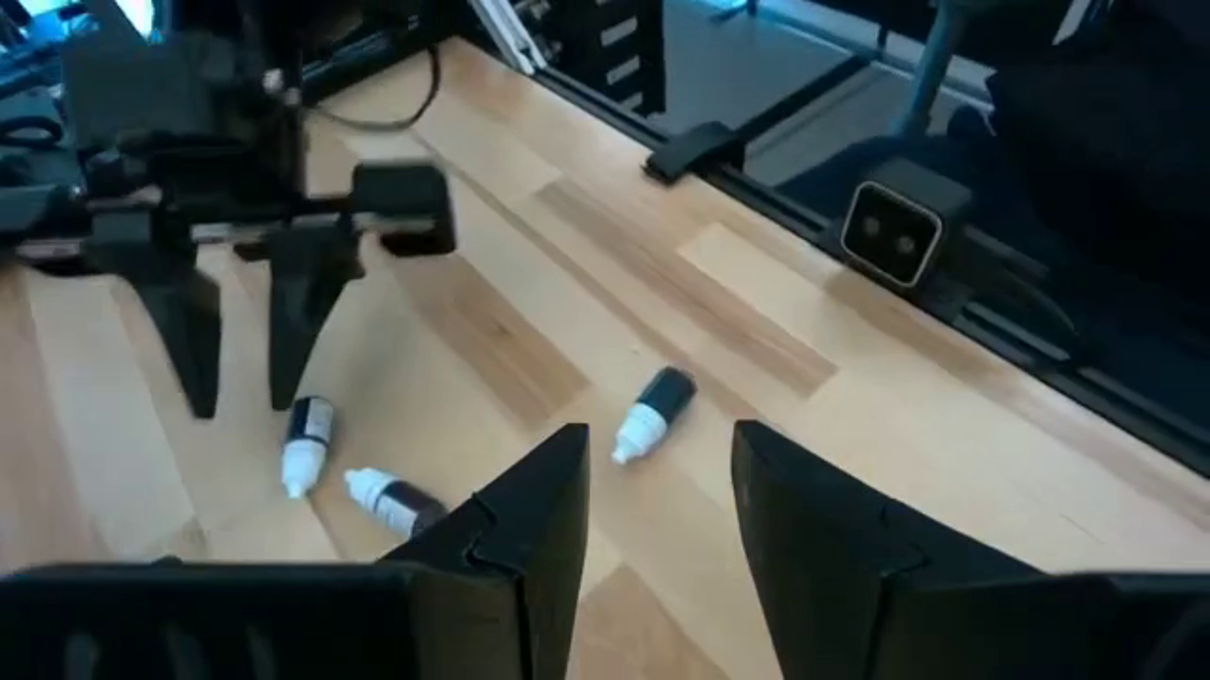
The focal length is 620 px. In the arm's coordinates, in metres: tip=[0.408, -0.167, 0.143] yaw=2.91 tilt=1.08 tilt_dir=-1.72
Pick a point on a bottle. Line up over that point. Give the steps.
Bottle: at (666, 397)
Where the gripper would land: (700, 667)
Offset right in the picture ~ -0.004 m
Offset up in the picture ~ 0.102 m
Picture right, in the arm's axes = (cos(yaw), sin(yaw)) = (cos(2.91), sin(2.91)) = (-0.973, 0.230)
Picture up, in the arm's axes = (-sin(yaw), cos(yaw)) = (-0.230, -0.973)
Move = offset right * picture right + offset up * picture up = -0.004 * (-0.973, 0.230) + 0.102 * (-0.230, -0.973) = (-0.020, -0.100) m
New position = tip + move = (0.408, -0.167) + (-0.020, -0.100) = (0.388, -0.267) m
Distance to move = sqrt((-0.020)**2 + (-0.100)**2) = 0.102 m
Lined up already (within 0.02 m)? 0.102 >= 0.02, so no
